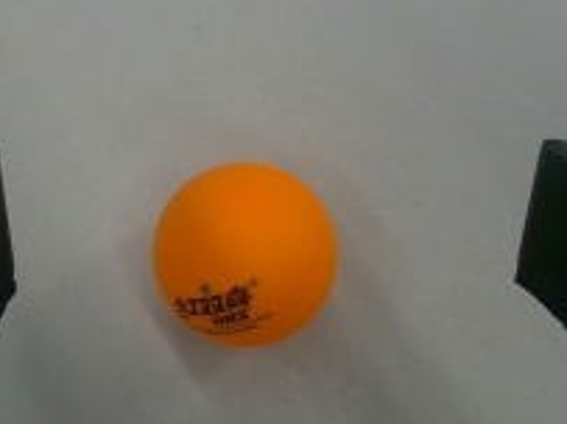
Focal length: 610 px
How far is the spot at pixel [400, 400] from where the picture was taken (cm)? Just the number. 15.1
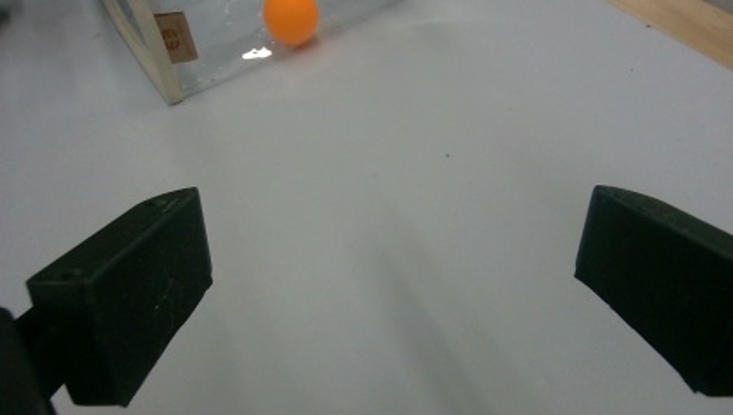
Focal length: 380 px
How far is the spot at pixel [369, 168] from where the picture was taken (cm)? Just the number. 22.7
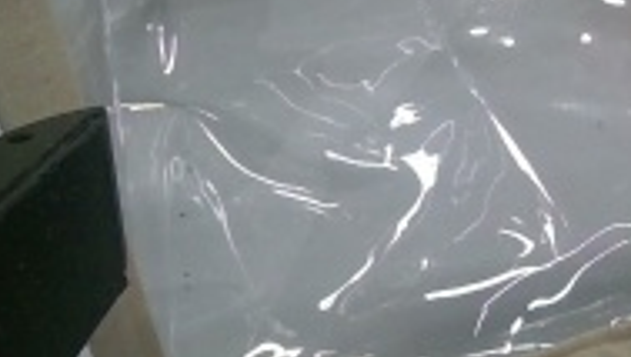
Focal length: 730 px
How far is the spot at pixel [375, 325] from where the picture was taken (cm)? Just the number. 16.7
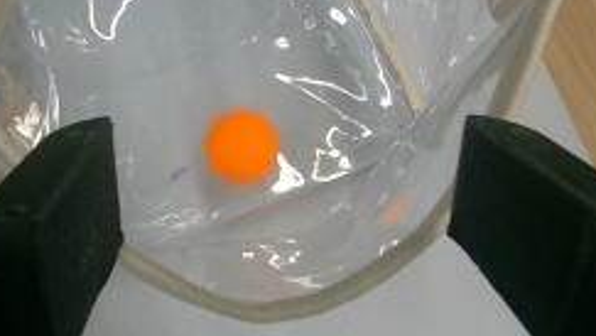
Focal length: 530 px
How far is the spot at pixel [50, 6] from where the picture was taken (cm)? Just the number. 33.3
